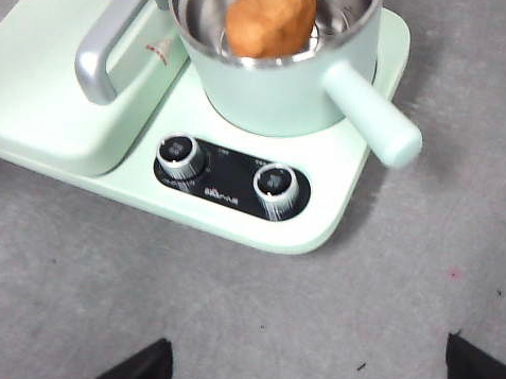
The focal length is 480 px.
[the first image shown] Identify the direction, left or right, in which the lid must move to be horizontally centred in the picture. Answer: right
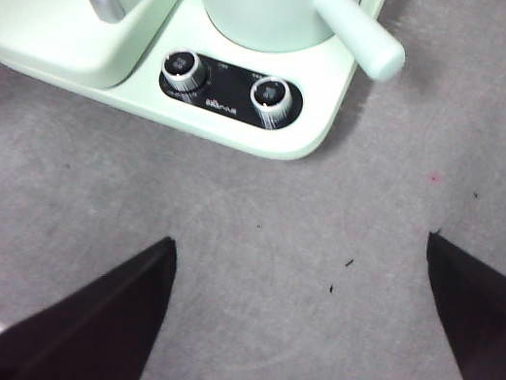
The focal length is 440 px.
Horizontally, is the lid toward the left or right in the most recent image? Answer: left
